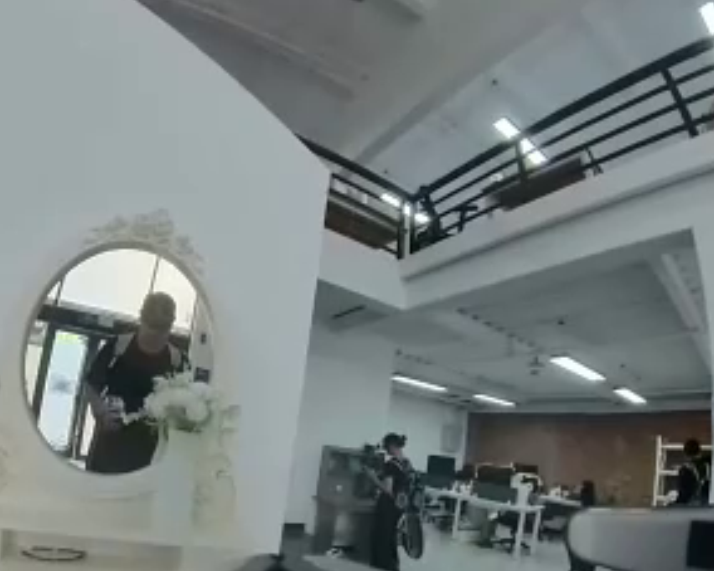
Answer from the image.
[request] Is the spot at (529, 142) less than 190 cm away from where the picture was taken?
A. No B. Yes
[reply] A
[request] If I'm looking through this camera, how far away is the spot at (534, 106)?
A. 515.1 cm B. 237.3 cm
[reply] A
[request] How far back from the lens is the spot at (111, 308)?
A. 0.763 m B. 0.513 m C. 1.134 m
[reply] A
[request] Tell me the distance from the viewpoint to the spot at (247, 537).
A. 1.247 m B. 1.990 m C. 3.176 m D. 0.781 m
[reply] D
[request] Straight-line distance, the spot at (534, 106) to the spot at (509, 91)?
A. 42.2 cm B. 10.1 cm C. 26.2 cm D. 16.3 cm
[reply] A
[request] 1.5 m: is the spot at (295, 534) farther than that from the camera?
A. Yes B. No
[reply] A
